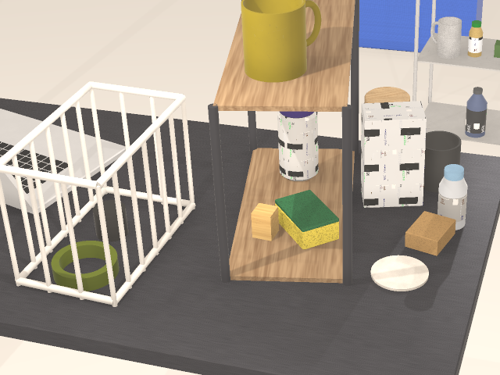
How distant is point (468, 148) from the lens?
3442 mm

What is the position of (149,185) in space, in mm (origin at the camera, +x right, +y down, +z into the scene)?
(-149, -3, 1593)

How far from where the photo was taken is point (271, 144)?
76.45 inches

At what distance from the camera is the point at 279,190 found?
1.790m

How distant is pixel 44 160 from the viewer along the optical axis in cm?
190.4

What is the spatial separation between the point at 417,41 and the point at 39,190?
2003mm

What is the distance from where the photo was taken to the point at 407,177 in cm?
171.3

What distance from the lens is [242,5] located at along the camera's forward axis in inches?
58.11

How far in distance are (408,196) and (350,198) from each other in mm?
269

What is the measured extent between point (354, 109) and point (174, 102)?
0.363 meters

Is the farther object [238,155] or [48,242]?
[238,155]

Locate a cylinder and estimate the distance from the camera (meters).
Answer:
[110, 220], 1.675 meters

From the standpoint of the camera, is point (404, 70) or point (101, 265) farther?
point (404, 70)

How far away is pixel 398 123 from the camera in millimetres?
1662

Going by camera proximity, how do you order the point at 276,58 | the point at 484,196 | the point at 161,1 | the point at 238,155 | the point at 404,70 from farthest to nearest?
the point at 161,1
the point at 404,70
the point at 238,155
the point at 484,196
the point at 276,58

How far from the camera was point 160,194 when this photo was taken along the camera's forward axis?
1776 mm

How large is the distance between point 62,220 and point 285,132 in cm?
39.0

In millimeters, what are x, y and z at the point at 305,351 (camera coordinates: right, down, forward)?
(76, 221, 1447)
